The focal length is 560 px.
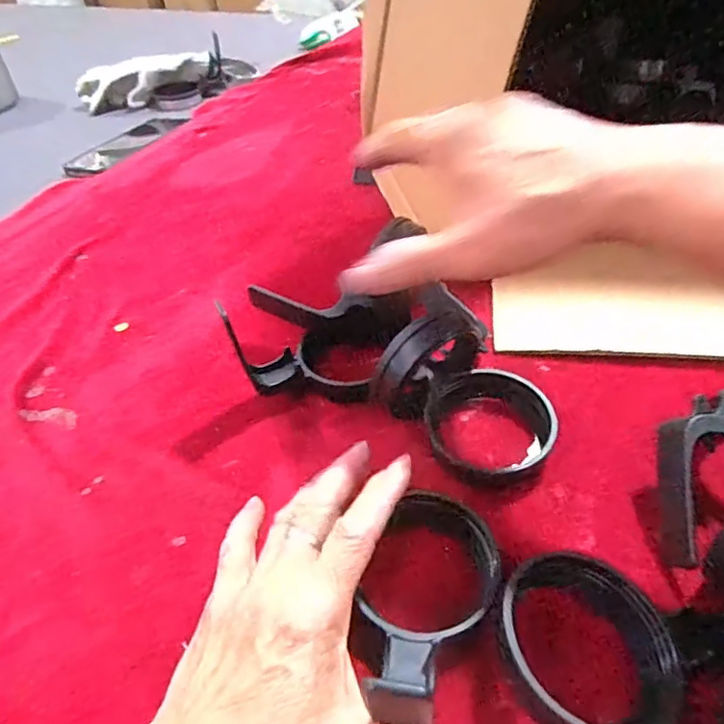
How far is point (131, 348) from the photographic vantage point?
41.6cm

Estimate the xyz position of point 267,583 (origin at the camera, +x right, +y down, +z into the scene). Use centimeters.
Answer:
(-3.9, 9.2, 23.2)

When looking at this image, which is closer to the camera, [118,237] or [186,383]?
[186,383]

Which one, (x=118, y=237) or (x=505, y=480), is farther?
(x=118, y=237)

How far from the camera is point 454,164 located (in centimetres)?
23.2

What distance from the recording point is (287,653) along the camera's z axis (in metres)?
0.205

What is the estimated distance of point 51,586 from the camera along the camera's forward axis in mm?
280

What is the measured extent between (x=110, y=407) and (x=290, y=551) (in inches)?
7.70

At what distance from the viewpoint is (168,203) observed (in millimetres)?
574

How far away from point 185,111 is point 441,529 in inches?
29.06

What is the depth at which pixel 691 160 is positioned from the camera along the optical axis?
181mm

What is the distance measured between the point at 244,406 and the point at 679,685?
261mm

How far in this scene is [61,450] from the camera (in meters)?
0.346

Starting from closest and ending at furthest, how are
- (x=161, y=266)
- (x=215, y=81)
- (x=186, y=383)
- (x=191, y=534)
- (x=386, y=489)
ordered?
(x=386, y=489), (x=191, y=534), (x=186, y=383), (x=161, y=266), (x=215, y=81)

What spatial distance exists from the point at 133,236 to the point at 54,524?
0.310 metres

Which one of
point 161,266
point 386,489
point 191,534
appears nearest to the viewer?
point 386,489

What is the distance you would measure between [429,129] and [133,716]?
28.3cm

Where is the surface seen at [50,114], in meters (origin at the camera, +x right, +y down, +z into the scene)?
(-0.483, -0.384, 0.870)

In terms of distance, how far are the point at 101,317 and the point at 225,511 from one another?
222 mm

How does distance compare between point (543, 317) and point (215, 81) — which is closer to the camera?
point (543, 317)

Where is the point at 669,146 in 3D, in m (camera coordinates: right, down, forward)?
(0.106, -0.074, 0.193)

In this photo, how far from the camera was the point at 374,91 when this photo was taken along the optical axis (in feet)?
1.758

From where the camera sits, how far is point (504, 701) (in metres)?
0.230
